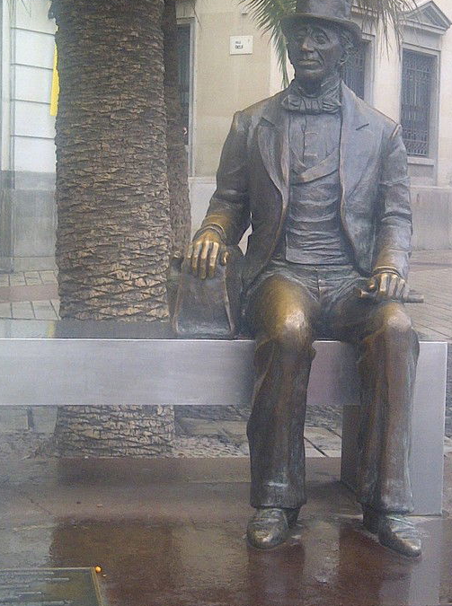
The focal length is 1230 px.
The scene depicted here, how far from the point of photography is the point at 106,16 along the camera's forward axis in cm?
579

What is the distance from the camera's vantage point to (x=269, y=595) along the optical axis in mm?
3402

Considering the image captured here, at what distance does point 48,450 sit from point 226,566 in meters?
2.63

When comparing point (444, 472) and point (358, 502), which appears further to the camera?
point (444, 472)

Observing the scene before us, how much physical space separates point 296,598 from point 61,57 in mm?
3413

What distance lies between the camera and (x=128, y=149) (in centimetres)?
583

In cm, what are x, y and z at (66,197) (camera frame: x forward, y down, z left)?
(591, -51, 77)

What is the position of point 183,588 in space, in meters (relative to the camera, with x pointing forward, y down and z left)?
(3.44, 0.79, 0.12)

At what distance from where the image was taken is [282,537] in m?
3.94

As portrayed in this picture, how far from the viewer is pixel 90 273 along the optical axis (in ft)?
19.3

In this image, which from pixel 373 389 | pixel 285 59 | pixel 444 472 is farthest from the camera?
pixel 285 59

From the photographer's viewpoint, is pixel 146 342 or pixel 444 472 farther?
pixel 444 472

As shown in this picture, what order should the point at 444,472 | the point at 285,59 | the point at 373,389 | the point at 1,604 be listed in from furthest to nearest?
the point at 285,59
the point at 444,472
the point at 373,389
the point at 1,604

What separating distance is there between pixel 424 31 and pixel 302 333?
21.4 metres

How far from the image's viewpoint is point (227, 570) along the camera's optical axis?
3632 millimetres

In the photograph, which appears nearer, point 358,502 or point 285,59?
point 358,502

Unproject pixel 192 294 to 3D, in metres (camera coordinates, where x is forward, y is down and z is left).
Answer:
(4.26, -0.03, 0.11)

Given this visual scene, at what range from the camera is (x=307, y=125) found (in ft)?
14.5

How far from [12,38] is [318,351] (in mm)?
14135

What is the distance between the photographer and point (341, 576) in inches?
142

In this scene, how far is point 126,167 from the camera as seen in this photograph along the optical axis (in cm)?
584

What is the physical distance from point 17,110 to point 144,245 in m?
12.1

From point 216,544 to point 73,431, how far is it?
213cm
